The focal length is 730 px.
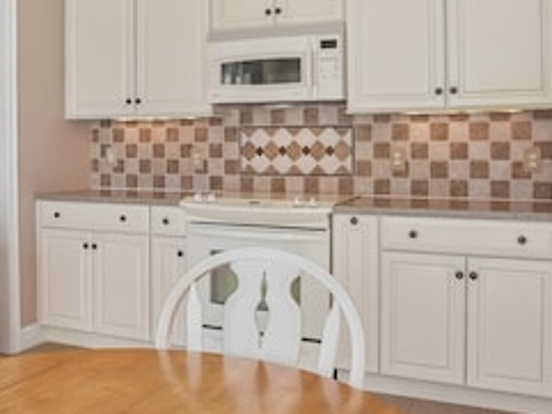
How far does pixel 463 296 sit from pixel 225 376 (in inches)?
85.1

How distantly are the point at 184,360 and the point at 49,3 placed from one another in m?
3.25

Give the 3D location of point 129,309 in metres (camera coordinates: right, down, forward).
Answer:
(-0.84, 0.58, 4.11)

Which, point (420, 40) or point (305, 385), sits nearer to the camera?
point (305, 385)

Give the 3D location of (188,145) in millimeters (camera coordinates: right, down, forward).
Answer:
(-558, -393, 4521)

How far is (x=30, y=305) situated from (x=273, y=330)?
2744mm

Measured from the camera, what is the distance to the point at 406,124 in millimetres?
4089

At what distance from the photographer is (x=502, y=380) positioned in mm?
3527

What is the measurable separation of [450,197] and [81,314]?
7.08 feet

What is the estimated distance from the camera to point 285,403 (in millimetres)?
1434

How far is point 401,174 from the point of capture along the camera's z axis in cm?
412

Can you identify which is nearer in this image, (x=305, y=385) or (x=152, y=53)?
(x=305, y=385)

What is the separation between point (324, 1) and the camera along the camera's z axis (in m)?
3.88

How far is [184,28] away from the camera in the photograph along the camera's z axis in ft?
13.6

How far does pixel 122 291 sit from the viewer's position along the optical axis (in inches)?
162

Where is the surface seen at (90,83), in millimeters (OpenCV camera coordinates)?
(-1167, -777, 4386)

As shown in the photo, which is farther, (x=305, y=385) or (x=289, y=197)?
(x=289, y=197)

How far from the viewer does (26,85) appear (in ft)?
13.4

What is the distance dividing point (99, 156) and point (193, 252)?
1.31 metres

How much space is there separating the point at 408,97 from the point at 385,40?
315 mm

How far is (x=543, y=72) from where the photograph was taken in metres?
3.58
